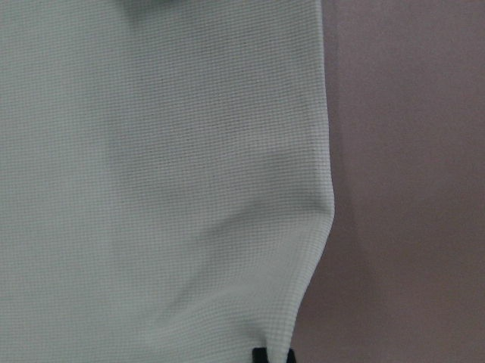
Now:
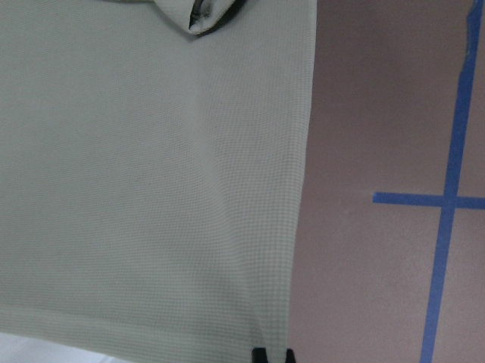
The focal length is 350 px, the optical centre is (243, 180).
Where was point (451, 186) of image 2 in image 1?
out of view
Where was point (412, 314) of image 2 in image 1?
out of view
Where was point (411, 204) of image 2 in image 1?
out of view
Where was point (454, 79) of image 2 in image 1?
out of view
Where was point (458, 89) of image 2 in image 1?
out of view
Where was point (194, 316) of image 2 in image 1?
out of view
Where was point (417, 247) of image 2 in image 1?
out of view
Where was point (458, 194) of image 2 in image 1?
out of view
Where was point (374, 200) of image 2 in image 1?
out of view
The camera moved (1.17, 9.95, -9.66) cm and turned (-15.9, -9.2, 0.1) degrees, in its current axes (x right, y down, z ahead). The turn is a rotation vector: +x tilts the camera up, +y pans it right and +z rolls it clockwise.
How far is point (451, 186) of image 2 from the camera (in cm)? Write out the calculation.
Match in image 1: out of view, so can't triangulate
Estimated depth ≈ 28.2 cm
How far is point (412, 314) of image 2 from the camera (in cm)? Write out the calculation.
Match in image 1: out of view, so can't triangulate
Estimated depth ≈ 31.8 cm
